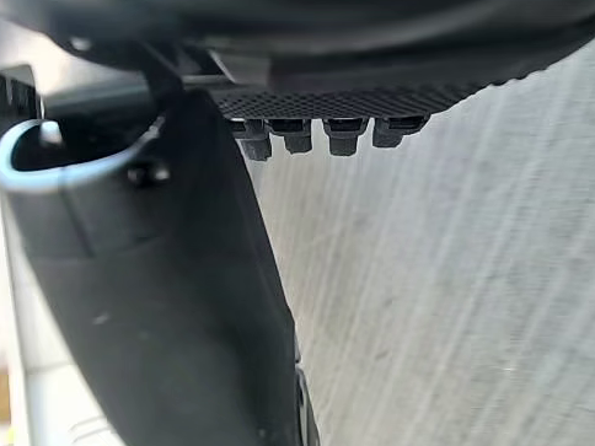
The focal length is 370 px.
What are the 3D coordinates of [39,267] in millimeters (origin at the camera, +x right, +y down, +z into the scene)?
(-31, 5, 47)

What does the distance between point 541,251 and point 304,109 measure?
0.645m

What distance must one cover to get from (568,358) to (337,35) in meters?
0.709

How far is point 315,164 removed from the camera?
1.070 m

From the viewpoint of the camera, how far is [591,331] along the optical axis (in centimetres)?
53.4

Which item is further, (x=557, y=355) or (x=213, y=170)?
(x=557, y=355)

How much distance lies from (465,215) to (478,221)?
0.095ft

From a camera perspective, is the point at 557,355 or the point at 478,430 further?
the point at 478,430

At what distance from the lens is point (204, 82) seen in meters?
0.060

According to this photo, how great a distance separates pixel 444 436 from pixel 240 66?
923 mm

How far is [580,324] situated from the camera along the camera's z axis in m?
0.545

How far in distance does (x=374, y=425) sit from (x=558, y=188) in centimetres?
73.4

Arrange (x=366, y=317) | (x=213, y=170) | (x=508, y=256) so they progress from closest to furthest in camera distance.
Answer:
(x=213, y=170)
(x=508, y=256)
(x=366, y=317)

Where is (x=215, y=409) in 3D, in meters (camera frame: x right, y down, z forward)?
(-0.012, 0.028, 0.057)

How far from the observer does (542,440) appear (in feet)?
1.985

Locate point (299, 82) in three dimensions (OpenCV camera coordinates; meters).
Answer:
(0.000, -0.023, 0.061)

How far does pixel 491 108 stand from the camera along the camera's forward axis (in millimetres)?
635

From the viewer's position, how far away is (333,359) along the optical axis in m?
1.072

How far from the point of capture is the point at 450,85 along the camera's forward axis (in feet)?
0.207

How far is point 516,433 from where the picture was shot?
64.3cm

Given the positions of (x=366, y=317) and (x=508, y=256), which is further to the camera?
(x=366, y=317)

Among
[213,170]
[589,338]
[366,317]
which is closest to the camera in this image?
[213,170]

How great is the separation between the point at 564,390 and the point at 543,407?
5.4cm
